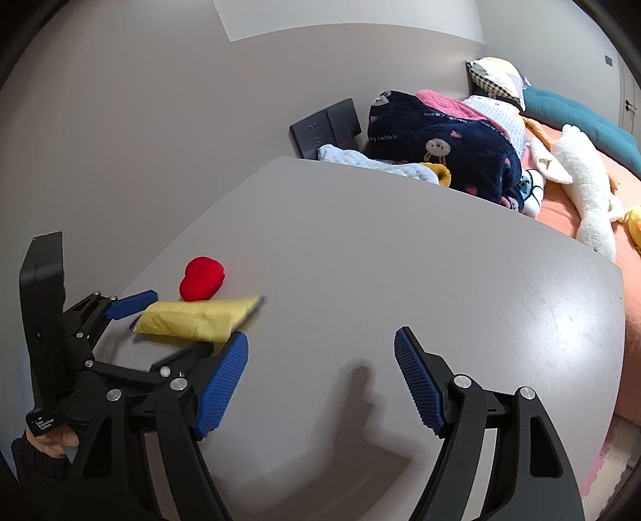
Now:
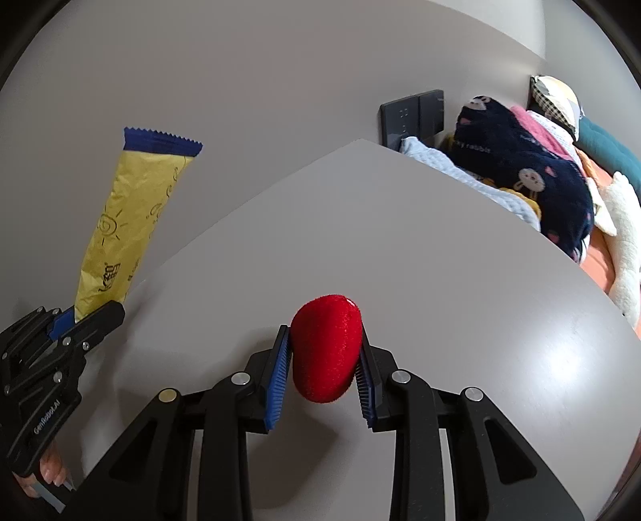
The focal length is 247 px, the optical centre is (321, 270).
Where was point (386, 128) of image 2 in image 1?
[299, 143]
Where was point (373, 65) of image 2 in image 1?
[276, 97]
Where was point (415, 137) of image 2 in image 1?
[330, 144]
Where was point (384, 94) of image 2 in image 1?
[292, 117]
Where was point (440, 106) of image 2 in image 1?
[352, 113]
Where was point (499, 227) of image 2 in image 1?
[375, 186]
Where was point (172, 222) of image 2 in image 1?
[144, 241]
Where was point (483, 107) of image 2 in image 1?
[386, 101]
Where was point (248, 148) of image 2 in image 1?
[189, 181]
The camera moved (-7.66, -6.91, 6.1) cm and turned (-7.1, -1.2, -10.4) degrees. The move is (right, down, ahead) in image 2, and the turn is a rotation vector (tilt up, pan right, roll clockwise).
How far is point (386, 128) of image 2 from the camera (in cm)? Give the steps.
In image 1: (299, 143)
Lens distortion: too large to triangulate
Estimated depth ≈ 29.4 cm
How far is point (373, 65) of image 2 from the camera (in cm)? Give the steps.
In image 1: (276, 97)
Lens distortion: too large to triangulate
Estimated depth ≈ 22.1 cm
